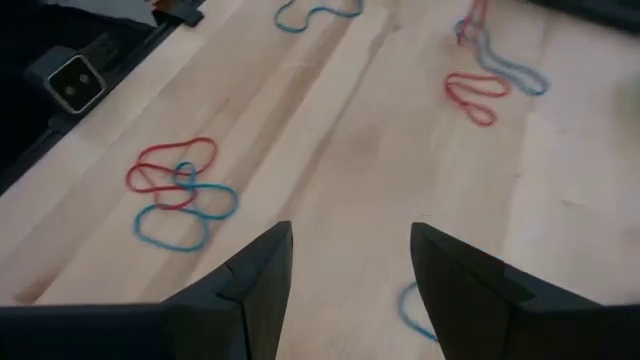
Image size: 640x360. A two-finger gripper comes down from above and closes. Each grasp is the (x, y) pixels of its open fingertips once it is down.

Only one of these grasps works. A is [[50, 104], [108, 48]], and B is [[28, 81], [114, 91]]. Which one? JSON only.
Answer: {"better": "B", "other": "slips"}

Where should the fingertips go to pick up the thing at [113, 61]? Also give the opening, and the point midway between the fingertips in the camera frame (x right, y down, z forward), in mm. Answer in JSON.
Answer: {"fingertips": [[25, 102], [115, 76]], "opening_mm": 78, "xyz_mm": [-236, -88, 305]}

